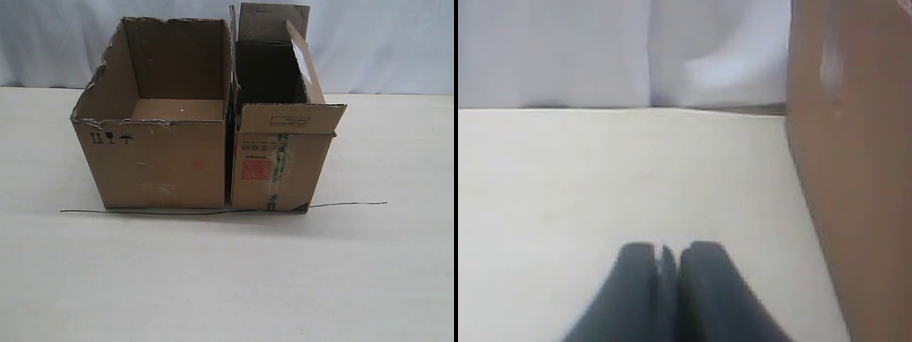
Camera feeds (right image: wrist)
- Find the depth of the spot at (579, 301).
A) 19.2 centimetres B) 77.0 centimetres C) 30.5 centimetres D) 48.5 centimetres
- D)
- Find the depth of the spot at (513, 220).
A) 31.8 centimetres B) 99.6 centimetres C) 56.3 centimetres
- C)
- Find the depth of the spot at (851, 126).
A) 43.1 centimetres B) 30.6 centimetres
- A)
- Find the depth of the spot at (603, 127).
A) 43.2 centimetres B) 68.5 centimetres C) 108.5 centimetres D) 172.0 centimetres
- B)
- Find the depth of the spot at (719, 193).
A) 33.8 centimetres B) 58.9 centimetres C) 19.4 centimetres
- B)
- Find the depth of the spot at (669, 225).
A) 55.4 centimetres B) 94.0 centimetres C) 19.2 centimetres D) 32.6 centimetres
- A)
